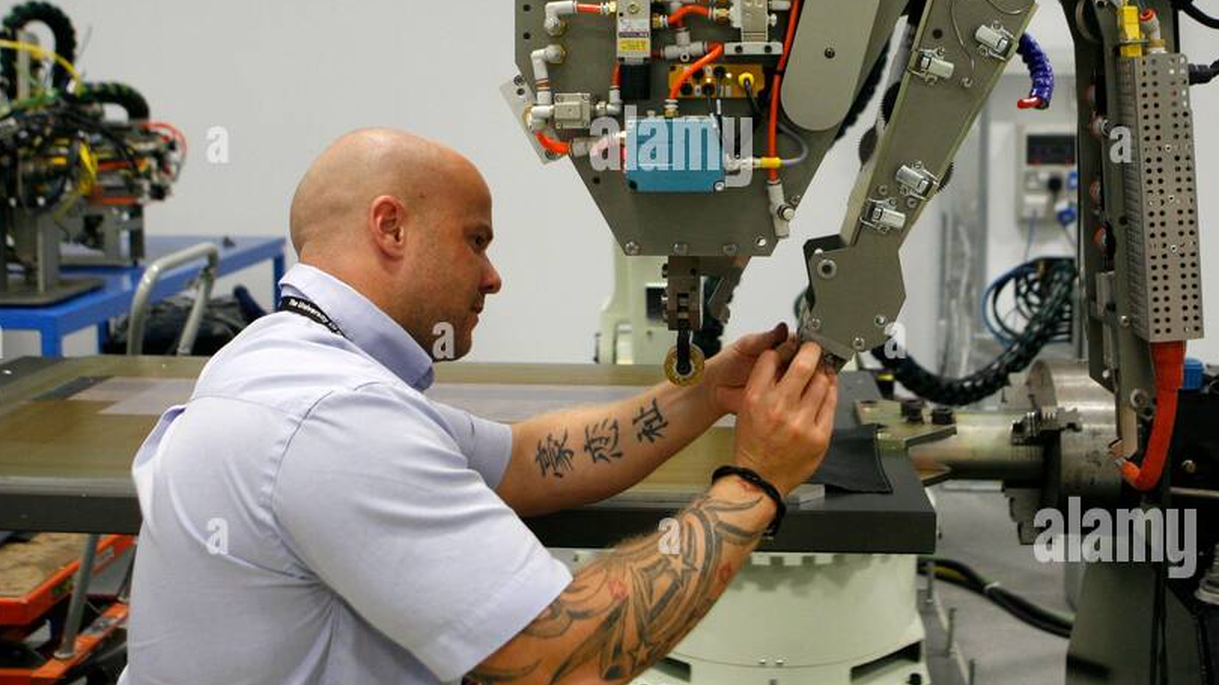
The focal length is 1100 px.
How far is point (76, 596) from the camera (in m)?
2.707
